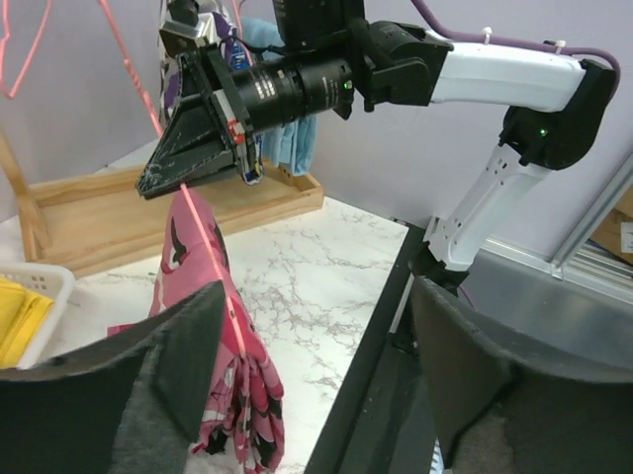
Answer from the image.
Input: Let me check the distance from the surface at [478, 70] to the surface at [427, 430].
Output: 0.475 m
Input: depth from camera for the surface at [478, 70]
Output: 0.366 m
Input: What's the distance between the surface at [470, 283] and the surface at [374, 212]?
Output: 0.316 m
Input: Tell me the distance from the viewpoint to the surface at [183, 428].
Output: 0.103 m
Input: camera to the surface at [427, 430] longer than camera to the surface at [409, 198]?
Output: no
